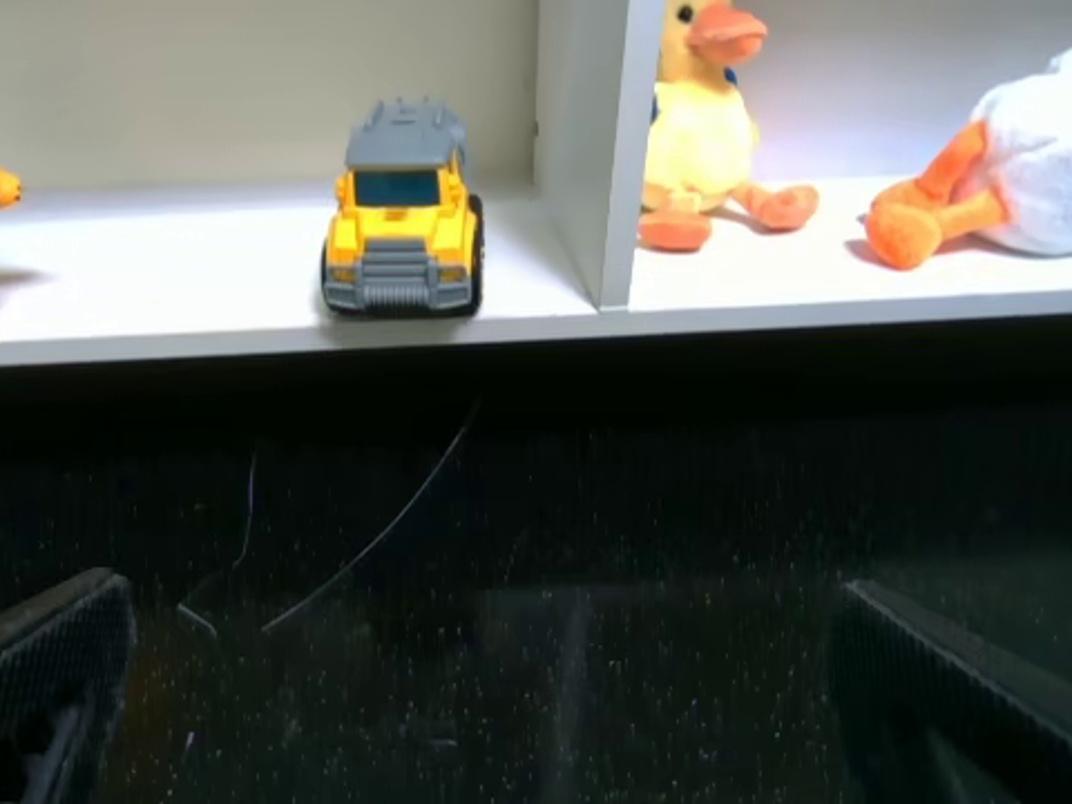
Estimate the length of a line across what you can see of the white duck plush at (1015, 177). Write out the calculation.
Physical size ≈ 7.2 cm
Endpoints: (1010, 83), (1019, 250)
Apparent size = √((1019 - 1010)² + (250 - 83)²) = 167 px
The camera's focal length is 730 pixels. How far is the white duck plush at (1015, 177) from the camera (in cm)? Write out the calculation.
Distance from the camera = focal length · physical size / apparent size = 730 · 7.2 / 167 = 31.5 cm
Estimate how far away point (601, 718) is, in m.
0.25
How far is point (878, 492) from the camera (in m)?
0.35
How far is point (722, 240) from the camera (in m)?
0.35
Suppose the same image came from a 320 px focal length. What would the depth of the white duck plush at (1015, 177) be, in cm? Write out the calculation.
Distance from the camera = focal length · physical size / apparent size = 320 · 7.2 / 167 = 13.8 cm
